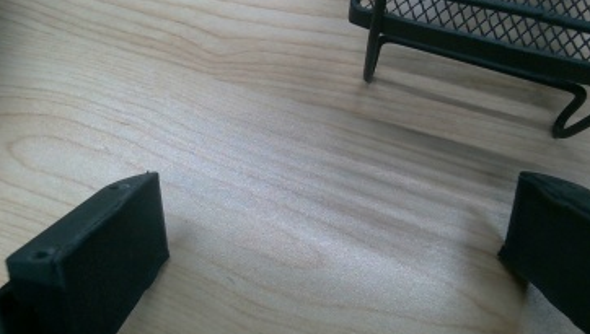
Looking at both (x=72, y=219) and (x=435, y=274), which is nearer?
(x=72, y=219)

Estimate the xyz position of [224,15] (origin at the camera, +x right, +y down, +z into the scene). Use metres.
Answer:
(-0.027, -0.059, 0.138)

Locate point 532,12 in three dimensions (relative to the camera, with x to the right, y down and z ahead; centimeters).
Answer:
(5.2, -3.4, 7.5)

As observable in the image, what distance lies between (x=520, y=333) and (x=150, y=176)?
0.096m

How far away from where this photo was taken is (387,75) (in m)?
0.122

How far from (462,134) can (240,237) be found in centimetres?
7.5

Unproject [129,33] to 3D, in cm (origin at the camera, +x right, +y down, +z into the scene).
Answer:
(-6.2, -5.1, 13.4)

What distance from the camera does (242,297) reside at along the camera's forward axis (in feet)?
0.301

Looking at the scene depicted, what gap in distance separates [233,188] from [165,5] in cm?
8.6

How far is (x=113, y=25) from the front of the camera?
13.7cm

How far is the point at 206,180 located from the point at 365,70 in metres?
0.061

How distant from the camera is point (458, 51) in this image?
0.090 m

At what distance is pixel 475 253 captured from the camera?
95 millimetres

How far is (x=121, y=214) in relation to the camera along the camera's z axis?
2.70 inches

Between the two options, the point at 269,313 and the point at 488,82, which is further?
the point at 488,82

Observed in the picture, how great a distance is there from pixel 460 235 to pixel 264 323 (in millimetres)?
57

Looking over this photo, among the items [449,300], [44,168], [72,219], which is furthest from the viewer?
[44,168]

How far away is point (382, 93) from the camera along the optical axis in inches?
4.67

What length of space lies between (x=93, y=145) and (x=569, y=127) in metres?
0.146

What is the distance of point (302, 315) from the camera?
8.9 cm

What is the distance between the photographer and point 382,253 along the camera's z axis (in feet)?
0.313

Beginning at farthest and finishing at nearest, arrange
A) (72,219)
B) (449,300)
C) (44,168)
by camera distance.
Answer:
(44,168) > (449,300) > (72,219)

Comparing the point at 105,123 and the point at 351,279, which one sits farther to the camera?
the point at 105,123
